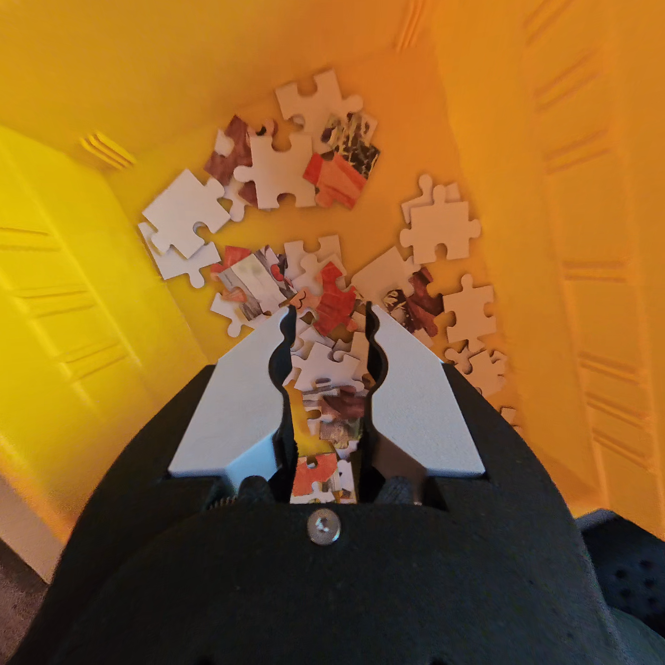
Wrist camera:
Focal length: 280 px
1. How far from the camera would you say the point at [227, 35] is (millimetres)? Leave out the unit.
105
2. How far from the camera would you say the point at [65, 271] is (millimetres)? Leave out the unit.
105
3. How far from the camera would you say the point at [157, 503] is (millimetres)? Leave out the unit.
58
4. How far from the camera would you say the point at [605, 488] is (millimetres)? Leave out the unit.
158
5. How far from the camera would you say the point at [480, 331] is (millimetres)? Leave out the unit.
181
